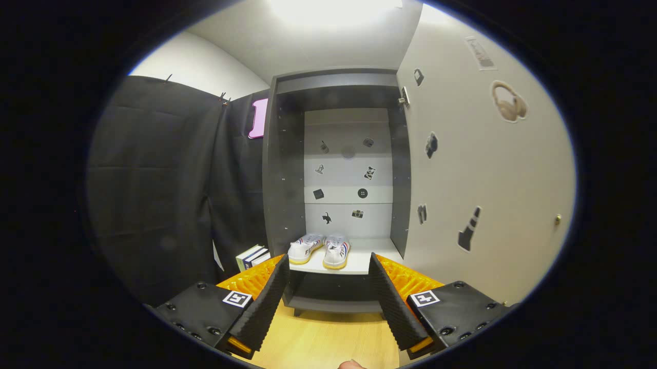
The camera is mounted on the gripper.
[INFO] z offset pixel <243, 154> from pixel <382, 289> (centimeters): 76.7
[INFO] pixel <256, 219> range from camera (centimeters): 87.6
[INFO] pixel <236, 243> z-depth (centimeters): 88.1
